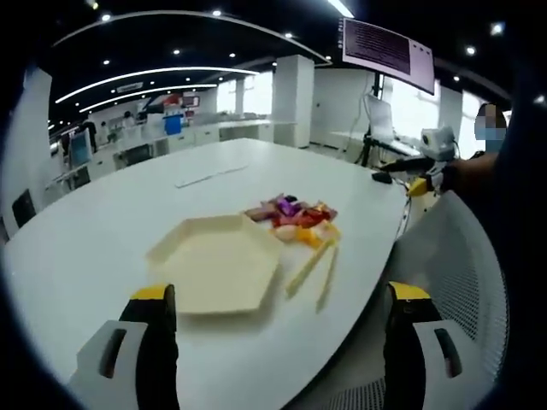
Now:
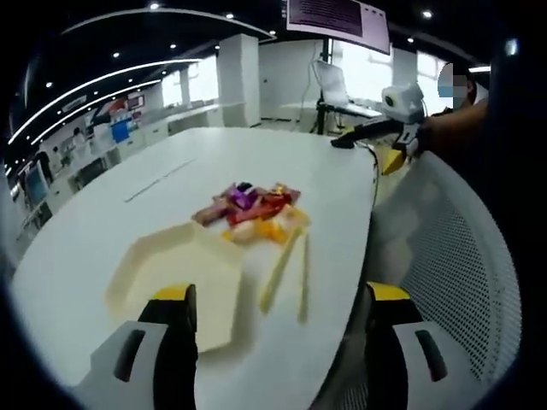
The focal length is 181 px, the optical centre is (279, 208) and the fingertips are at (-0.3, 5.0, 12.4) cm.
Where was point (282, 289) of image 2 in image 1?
[308, 283]
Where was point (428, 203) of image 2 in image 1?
[446, 239]
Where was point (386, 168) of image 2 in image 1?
[410, 191]
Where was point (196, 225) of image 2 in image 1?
[245, 218]
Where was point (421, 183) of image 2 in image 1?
[442, 220]
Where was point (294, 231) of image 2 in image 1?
[327, 241]
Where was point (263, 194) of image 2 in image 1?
[306, 208]
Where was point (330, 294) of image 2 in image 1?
[347, 295]
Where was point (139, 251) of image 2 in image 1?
[187, 229]
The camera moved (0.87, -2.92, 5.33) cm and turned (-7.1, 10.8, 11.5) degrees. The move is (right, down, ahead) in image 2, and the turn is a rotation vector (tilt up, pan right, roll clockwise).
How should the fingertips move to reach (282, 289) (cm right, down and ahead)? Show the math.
Same point in image 1: (308, 283)
Lens distortion: small
Without the rotation = (308, 283) rotated by (7.1, -10.8, -11.5) degrees = (285, 253)
Shift in y = 253 - 289 = -36 px
Pixels from centre = 253 - 208 = 45 px
Depth = (focal length · move down - pixels from centre · move ahead) / shift = (181 · (-2.92) - 45 · 5.33) / (-36) = (-528.52 - 239.85) / (-36) = -768.37 / (-36) = 21.3 cm
Right of the camera ≈ 0.4 cm
Down from the camera ≈ 10.4 cm
Offset = (right, down, depth) - fingertips = (0.4, 10.4, 21.3) - (-0.3, 5.0, 12.4) = (0.7, 5.4, 8.9) cm
Between the fingers? no
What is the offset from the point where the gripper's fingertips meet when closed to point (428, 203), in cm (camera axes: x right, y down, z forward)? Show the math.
Same point in image 1: (446, 239)
Lens distortion: too large to triangulate
Depth ≈ 19.8 cm
Right of the camera ≈ 21.8 cm
Down from the camera ≈ -0.7 cm
Offset = (right, down, depth) - fingertips = (21.8, -0.7, 19.8) - (-0.3, 5.0, 12.4) = (22.1, -5.7, 7.4) cm
Between the fingers? no
